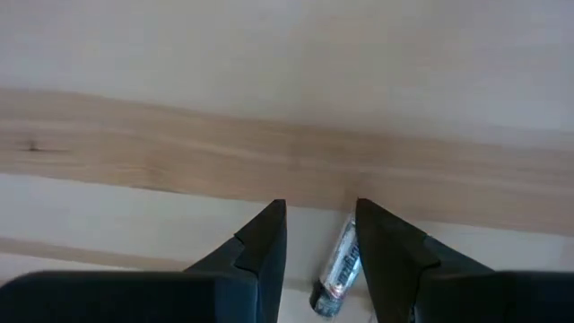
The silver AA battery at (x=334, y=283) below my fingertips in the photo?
Yes.

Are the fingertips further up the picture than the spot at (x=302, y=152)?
No.

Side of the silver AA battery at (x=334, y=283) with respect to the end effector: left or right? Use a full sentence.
To line up with the silver AA battery at (x=334, y=283), the gripper must shift right.

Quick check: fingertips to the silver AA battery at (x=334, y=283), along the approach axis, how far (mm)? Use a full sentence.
The along-axis distance from the fingertips to the silver AA battery at (x=334, y=283) works out to 11 mm.

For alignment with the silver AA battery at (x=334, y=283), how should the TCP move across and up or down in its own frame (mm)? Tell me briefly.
Shift 10 mm to the right and 44 mm down.

